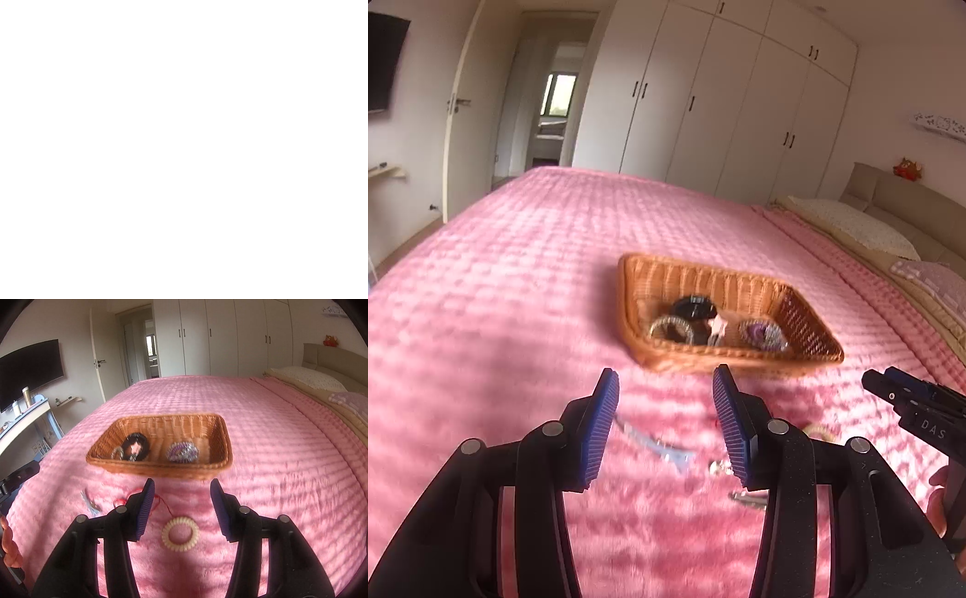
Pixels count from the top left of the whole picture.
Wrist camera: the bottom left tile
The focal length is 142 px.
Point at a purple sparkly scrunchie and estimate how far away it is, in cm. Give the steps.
Pixel: (183, 452)
Opposite edges: (166, 453), (199, 451)
Size in pixels = sqrt((199 - 166)^2 + (453 - 451)^2) = 33 px
Real size: about 6.8 cm
Distance = focal length * real size / size in pixels = 142 * 6.8 / 33 = 29.3 cm
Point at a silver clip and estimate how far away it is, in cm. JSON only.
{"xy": [90, 503], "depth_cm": 22.1}
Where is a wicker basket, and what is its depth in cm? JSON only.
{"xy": [221, 442], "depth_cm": 26.5}
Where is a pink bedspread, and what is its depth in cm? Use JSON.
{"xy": [287, 460], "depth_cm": 27.6}
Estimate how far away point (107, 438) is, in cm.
31.4
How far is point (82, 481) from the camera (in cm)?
26.6
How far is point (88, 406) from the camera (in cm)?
167.6
